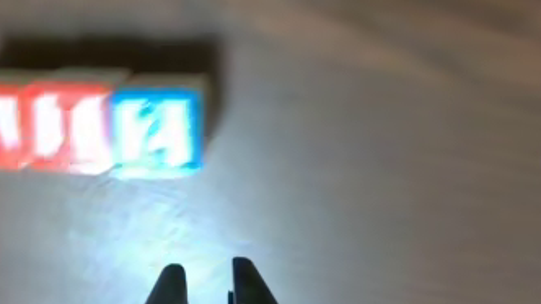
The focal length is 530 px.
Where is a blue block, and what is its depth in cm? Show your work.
Position in the image: (155, 111)
Opposite edges: (111, 132), (202, 132)
Apparent size = 202 - 111 = 91 px
Real size ≈ 3.1 cm
Distance from the camera = focal length * real size / apparent size = 530 * 3.1 / 91 = 18.1 cm
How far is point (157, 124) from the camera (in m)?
0.173
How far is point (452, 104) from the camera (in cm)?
18.8
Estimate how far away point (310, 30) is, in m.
0.189
